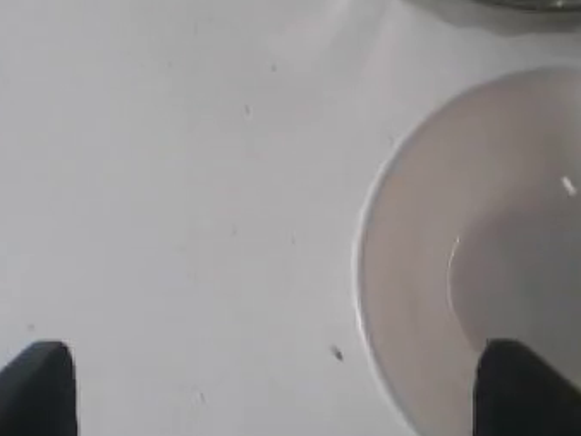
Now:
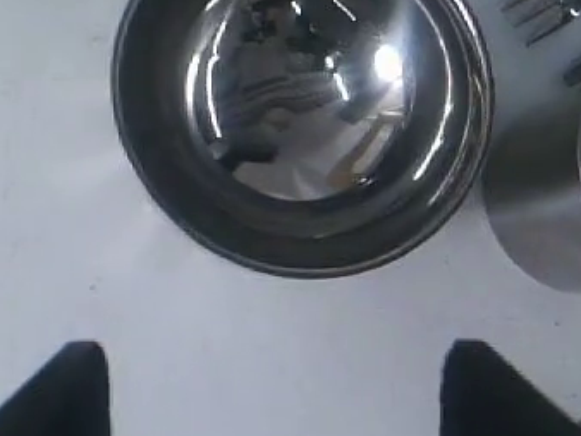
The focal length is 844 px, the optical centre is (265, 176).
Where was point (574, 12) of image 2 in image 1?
out of view
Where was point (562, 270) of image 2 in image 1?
out of view
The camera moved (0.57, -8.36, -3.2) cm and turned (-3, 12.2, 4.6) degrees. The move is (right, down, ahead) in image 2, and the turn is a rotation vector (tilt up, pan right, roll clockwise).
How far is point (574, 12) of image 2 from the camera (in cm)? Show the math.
Same point in image 1: out of view, so can't triangulate
Depth ≈ 34.6 cm
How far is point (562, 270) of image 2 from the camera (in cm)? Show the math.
Same point in image 1: out of view, so can't triangulate
Depth ≈ 29.0 cm
